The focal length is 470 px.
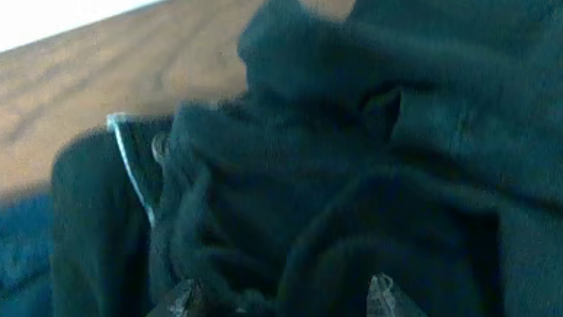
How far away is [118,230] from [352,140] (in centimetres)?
7.8

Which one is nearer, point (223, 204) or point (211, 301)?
point (211, 301)

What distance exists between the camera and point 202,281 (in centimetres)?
11.6

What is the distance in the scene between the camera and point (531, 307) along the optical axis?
0.116 m

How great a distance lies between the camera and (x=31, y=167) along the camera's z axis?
225 millimetres

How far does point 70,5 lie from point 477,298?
24.1 centimetres

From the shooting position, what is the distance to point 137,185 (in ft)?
0.482

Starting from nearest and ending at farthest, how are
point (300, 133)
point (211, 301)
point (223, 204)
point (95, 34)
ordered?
point (211, 301) → point (223, 204) → point (300, 133) → point (95, 34)

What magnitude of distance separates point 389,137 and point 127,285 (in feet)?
0.305

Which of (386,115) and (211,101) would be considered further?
(211,101)

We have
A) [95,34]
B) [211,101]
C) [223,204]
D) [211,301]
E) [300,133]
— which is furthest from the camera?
[95,34]

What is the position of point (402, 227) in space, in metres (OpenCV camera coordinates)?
(0.033, 0.019, 0.128)

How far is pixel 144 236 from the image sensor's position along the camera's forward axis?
14.2 cm

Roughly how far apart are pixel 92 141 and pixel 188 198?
0.050 metres

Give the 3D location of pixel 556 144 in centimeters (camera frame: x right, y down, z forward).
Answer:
(8.2, -0.4, 14.0)

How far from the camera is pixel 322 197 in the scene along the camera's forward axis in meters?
0.137

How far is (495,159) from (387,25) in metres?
0.068

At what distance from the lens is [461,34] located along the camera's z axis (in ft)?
0.528

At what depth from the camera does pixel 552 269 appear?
12.0 cm

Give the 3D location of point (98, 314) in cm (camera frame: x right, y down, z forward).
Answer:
(-5.0, 4.2, 12.9)

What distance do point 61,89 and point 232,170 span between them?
0.491 feet

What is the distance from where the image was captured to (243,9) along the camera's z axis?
26.8 centimetres

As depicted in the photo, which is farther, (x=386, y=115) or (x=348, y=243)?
(x=386, y=115)
